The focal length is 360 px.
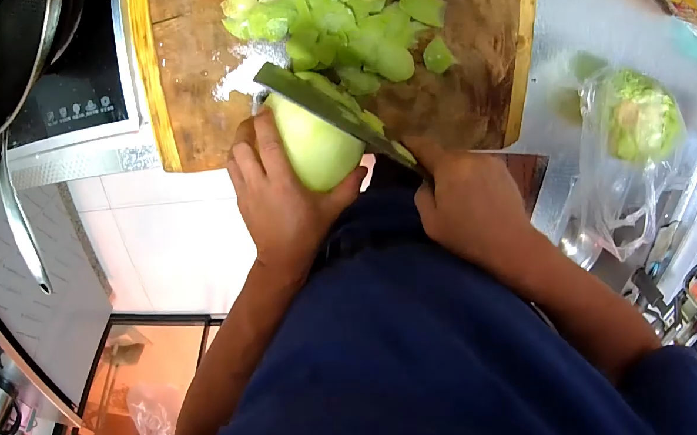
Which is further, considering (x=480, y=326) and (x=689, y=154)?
(x=689, y=154)

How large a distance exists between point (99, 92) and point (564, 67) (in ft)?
2.231

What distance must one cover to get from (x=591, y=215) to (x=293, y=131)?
42.0cm

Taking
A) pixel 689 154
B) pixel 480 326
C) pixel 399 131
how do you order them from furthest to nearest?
pixel 689 154, pixel 399 131, pixel 480 326

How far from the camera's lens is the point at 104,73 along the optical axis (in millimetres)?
373

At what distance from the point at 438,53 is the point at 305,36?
6.19 inches

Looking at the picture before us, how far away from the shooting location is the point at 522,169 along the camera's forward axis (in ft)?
2.279

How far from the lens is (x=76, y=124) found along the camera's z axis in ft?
1.324

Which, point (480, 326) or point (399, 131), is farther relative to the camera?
point (399, 131)

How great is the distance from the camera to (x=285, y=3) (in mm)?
337

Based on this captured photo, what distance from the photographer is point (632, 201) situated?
0.374m

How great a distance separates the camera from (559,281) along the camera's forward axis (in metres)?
0.259

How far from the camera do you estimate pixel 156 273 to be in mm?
1706

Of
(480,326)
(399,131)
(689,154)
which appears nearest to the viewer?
(480,326)

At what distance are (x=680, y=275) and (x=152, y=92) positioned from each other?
3.981ft

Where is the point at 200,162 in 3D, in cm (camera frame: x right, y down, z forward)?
(-19.2, -7.3, 43.8)

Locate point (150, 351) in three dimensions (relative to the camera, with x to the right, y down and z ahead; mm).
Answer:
(-1216, 807, 1859)

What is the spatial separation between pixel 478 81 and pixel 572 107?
0.230 m

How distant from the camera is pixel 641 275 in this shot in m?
0.724

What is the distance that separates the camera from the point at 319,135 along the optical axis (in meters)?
0.330

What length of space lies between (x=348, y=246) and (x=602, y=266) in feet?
2.820

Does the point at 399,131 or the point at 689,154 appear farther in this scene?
the point at 689,154

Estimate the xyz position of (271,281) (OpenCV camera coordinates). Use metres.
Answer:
(-0.075, 0.062, 0.344)
